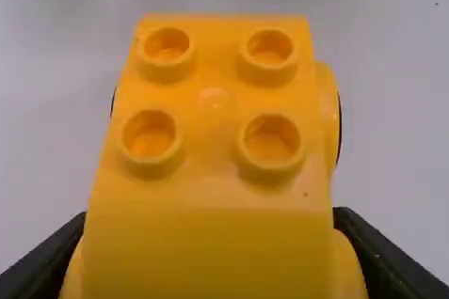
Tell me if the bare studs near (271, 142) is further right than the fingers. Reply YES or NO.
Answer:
YES
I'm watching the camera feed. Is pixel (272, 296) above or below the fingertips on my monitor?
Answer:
below
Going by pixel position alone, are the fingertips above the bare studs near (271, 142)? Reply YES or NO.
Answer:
NO
